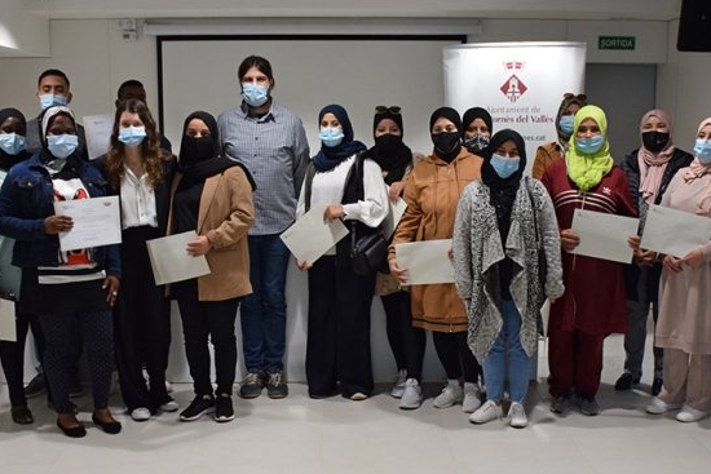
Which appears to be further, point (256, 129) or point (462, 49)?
point (462, 49)

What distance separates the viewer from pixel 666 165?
14.0ft

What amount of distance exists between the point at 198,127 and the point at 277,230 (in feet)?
2.50

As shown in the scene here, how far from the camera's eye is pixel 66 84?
4.60 m

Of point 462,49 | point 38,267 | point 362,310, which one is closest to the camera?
point 38,267

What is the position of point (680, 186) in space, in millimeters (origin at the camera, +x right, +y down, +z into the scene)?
(1600, -248, 4063)

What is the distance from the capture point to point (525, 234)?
391 cm

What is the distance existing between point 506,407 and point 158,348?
1.83 m

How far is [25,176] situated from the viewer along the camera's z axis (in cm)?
378

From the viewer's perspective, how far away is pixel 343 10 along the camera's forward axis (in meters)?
6.72

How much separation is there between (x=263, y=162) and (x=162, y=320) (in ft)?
3.29

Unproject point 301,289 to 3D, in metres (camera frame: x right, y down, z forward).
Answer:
(-0.30, 0.30, 4.72)

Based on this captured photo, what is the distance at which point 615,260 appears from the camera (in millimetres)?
4013

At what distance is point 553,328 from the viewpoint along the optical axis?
423cm

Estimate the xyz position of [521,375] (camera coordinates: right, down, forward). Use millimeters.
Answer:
(825, 687, 4087)

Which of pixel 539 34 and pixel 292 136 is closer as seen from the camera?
pixel 292 136

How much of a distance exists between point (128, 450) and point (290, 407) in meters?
0.91

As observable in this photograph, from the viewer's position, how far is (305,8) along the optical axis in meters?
6.69

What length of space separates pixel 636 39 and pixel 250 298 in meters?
4.46

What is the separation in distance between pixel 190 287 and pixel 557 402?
199 centimetres

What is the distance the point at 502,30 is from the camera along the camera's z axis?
7.07 metres

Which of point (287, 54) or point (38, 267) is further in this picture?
point (287, 54)

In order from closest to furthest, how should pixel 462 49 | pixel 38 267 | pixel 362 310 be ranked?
pixel 38 267
pixel 362 310
pixel 462 49
